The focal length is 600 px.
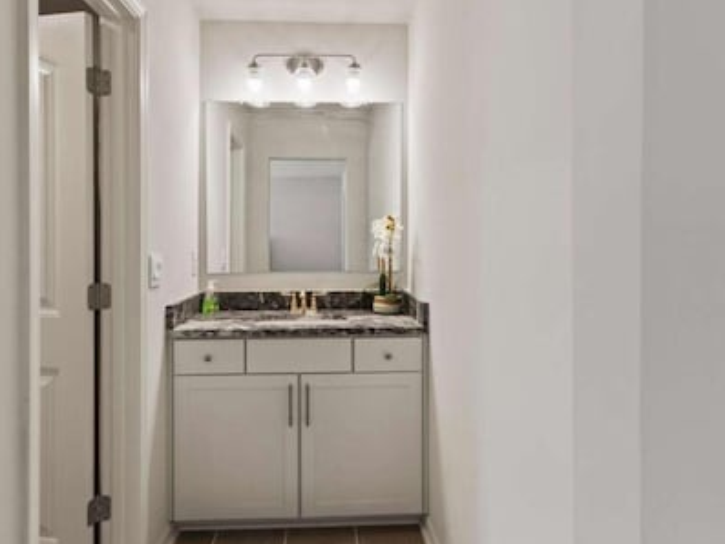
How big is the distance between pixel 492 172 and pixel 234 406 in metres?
1.69

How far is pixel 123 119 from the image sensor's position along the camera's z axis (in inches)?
84.0

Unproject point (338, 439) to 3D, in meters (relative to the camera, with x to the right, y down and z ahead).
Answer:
(-0.11, 0.76, 2.79)

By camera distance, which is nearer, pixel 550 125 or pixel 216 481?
pixel 550 125

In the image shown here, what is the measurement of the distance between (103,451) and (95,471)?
0.25ft

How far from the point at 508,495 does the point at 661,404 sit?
30.3 inches

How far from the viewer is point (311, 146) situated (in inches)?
135

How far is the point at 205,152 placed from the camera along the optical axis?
130 inches

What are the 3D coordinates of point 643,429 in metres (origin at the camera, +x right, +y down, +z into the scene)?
(0.39, 0.22, 0.85)

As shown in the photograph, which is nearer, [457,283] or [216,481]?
[457,283]

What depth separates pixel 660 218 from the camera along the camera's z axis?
32.9 inches

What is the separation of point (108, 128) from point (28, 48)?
0.87 metres

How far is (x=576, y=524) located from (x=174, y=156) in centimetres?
230

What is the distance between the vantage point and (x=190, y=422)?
2.70 m

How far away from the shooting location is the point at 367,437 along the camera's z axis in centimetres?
279

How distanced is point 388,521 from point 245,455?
74 centimetres

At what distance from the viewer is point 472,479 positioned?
1923 mm

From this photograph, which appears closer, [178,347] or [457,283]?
[457,283]

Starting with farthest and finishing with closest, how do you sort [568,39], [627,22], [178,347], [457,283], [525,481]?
1. [178,347]
2. [457,283]
3. [525,481]
4. [568,39]
5. [627,22]

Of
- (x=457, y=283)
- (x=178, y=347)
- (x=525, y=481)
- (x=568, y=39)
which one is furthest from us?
(x=178, y=347)

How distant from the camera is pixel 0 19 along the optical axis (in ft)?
3.96

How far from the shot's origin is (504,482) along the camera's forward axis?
155 cm

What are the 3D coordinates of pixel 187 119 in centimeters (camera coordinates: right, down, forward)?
(-90, -78, 298)
